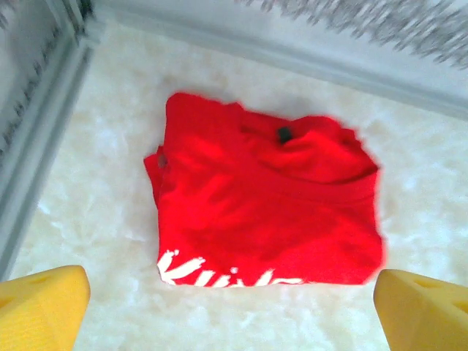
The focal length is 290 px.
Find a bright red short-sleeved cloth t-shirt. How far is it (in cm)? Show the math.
Position in the image: (267, 197)
Edge pixels: (153, 190), (376, 185)
Size in pixels = √((376 - 153)² + (190 - 185)²) = 223 px
Real size ≈ 22.8 cm
Depth = focal length × real size / size in pixels = 290 × 22.8 / 223 = 29.7 cm
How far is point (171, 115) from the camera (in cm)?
28.7
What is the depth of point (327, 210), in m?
0.275
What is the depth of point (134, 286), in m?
0.278
